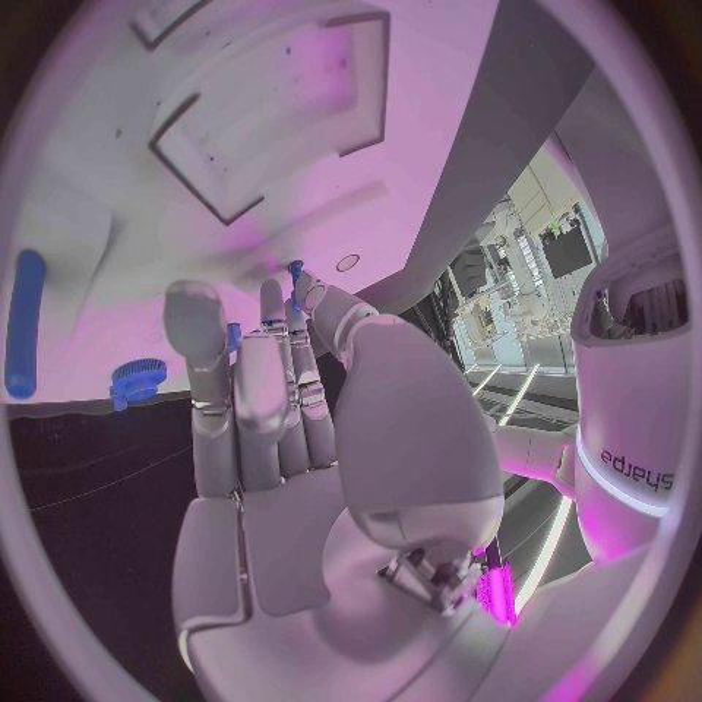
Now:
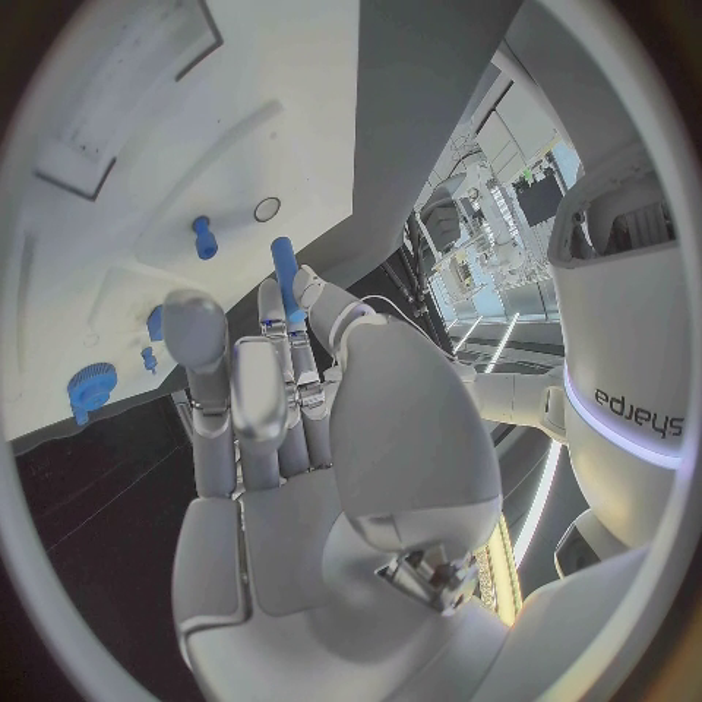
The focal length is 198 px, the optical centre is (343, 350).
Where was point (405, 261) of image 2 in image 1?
[434, 307]
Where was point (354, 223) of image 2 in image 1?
[403, 275]
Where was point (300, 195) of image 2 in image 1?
[373, 253]
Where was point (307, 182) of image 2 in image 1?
[382, 244]
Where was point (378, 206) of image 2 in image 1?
[424, 263]
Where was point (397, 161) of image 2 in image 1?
[449, 230]
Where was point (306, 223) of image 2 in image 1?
[369, 274]
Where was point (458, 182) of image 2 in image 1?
[487, 230]
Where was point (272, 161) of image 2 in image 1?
[364, 227]
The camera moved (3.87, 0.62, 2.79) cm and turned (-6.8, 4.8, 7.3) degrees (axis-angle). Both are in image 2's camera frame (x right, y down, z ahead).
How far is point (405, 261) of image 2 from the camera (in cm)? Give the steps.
Same point in image 1: (434, 307)
Lens distortion: too large to triangulate
Depth by eye ≈ 69.5 cm
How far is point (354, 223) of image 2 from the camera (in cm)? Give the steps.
Same point in image 1: (403, 275)
Lens distortion: too large to triangulate
Depth by eye ≈ 25.8 cm
